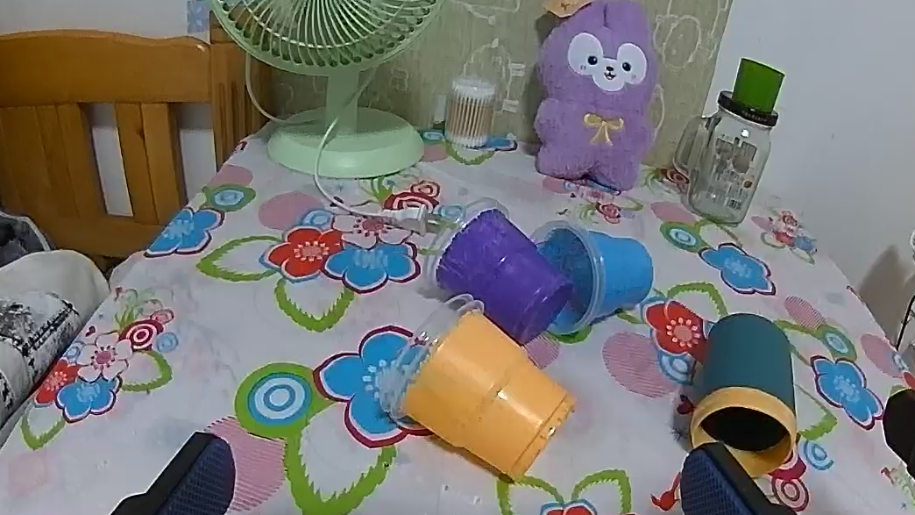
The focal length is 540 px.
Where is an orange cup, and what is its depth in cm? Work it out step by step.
Location: (489, 391)
Endpoints: (439, 437), (520, 346)
Apparent span = sqrt((520 - 439)^2 + (437 - 346)^2) = 122 px
True span: about 6.0 cm
Depth = focal length * true span / apparent span = 540 * 6.0 / 122 = 26.6 cm
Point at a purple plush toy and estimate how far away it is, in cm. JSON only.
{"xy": [594, 93], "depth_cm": 53.7}
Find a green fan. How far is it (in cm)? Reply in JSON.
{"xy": [331, 14], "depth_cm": 39.7}
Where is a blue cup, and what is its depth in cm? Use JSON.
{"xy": [594, 273], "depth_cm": 33.2}
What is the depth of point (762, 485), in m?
0.28
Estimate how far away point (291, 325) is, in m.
0.34
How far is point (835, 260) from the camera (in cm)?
74.3
